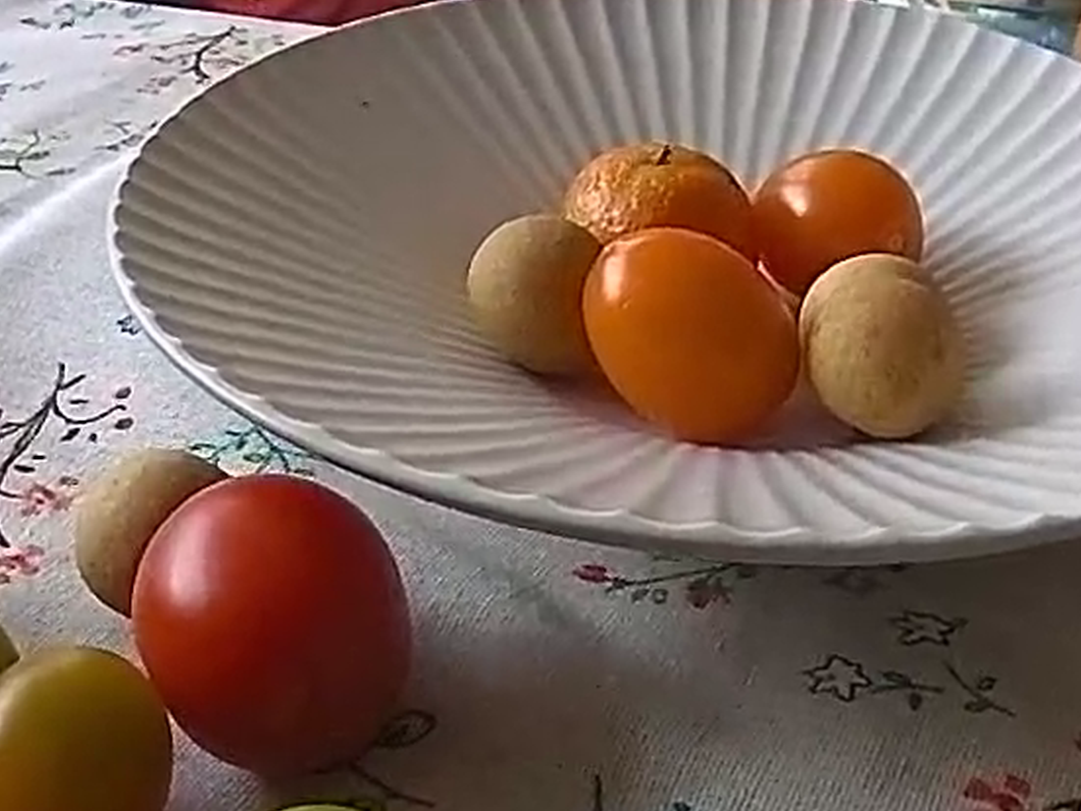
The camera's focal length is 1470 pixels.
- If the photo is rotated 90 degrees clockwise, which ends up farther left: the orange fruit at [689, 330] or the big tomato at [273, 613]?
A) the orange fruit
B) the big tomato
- B)
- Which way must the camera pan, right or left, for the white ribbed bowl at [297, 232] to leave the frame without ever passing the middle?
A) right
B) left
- A)
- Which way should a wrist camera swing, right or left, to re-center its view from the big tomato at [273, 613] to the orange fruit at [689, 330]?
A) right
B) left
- A)
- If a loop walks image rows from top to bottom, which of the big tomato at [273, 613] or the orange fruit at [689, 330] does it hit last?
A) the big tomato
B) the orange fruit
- A)
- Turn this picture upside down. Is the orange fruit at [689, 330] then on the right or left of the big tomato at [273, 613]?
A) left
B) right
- A)
